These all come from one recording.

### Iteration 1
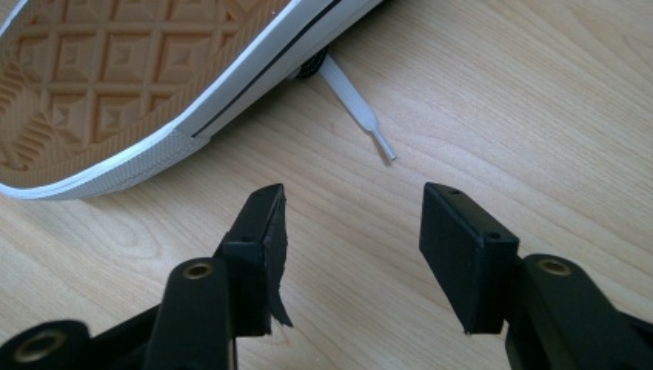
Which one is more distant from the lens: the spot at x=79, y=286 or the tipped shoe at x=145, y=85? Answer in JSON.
{"estimate": "spot at x=79, y=286"}
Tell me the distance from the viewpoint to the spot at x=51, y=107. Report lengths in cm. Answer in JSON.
{"estimate_cm": 13.2}

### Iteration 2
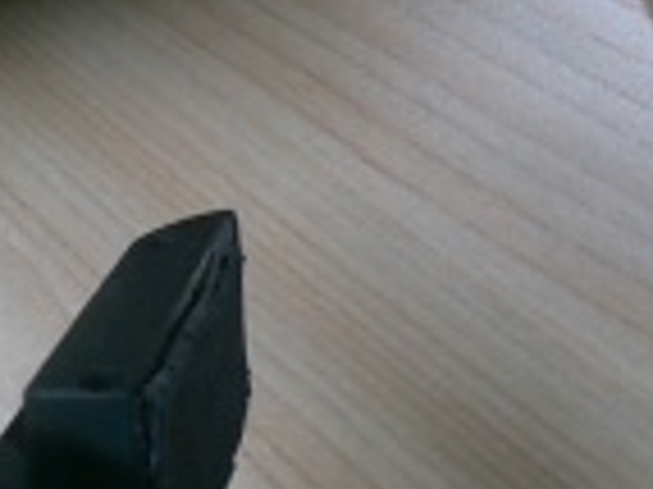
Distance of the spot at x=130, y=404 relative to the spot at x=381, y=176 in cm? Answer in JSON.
{"estimate_cm": 9.4}
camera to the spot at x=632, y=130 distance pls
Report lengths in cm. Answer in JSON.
{"estimate_cm": 15.7}

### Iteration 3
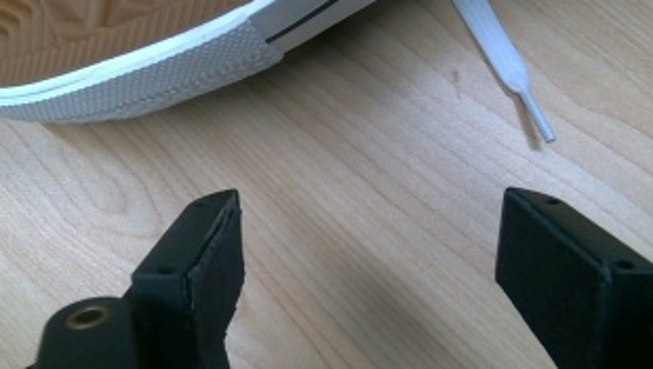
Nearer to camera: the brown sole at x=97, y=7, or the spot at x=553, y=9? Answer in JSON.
{"estimate": "brown sole at x=97, y=7"}

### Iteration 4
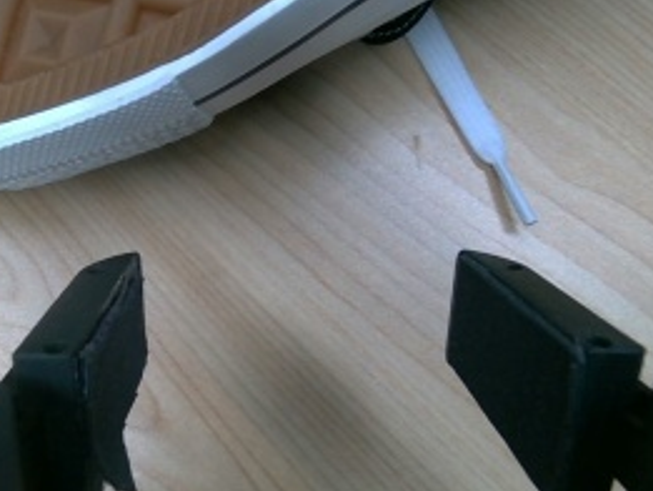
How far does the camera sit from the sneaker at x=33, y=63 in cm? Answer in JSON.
{"estimate_cm": 9.3}
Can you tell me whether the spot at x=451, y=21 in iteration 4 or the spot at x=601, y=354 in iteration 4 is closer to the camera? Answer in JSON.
{"estimate": "spot at x=601, y=354 in iteration 4"}
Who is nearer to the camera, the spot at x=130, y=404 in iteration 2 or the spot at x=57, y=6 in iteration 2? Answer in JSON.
{"estimate": "spot at x=130, y=404 in iteration 2"}

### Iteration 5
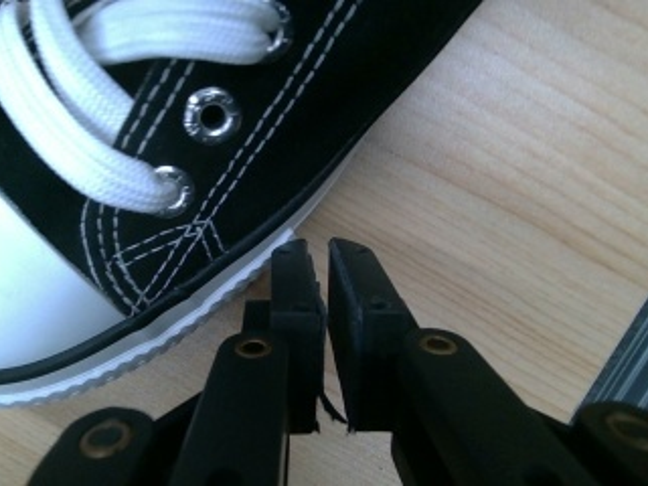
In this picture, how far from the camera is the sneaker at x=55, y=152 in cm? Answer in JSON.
{"estimate_cm": 7.2}
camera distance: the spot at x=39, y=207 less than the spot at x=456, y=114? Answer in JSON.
{"estimate": true}
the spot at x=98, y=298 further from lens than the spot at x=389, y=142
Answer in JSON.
{"estimate": false}

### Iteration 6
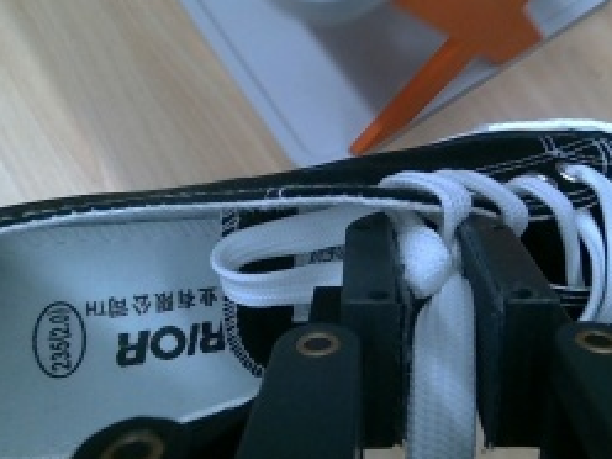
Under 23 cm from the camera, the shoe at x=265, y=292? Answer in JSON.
{"estimate": true}
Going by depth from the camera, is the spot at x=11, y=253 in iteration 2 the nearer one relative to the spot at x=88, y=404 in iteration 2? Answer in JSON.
{"estimate": false}
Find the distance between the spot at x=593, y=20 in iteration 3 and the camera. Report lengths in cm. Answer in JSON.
{"estimate_cm": 15.8}
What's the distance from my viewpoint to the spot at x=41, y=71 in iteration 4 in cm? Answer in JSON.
{"estimate_cm": 9.2}
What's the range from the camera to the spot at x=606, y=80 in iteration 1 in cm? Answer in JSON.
{"estimate_cm": 18.2}
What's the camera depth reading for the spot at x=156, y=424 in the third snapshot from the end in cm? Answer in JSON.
{"estimate_cm": 13.1}
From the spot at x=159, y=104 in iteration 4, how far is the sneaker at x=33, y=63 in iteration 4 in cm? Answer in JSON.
{"estimate_cm": 2.4}
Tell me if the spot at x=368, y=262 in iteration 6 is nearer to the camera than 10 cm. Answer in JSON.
{"estimate": true}
